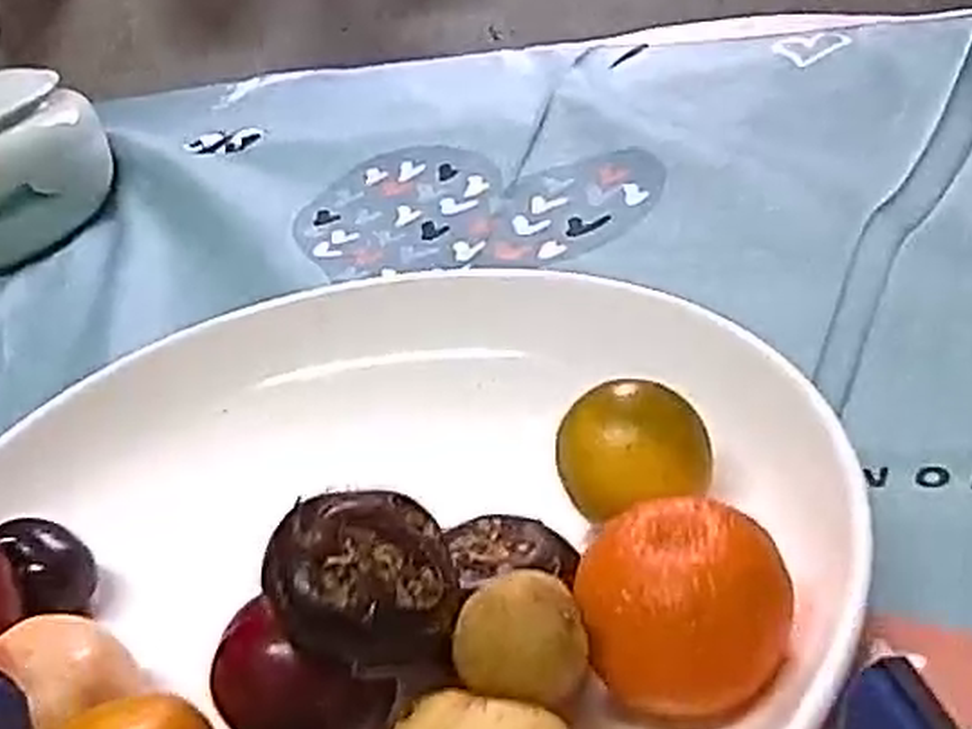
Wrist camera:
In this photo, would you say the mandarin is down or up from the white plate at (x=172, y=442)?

down

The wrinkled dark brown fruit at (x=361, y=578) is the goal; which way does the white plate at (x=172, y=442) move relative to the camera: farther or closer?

closer

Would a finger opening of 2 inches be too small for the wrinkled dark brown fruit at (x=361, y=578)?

no

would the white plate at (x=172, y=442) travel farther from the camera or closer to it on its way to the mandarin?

closer

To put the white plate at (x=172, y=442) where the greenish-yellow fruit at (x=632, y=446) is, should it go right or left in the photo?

right

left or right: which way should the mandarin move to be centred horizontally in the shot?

left

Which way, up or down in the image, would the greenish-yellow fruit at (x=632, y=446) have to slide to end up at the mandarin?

down

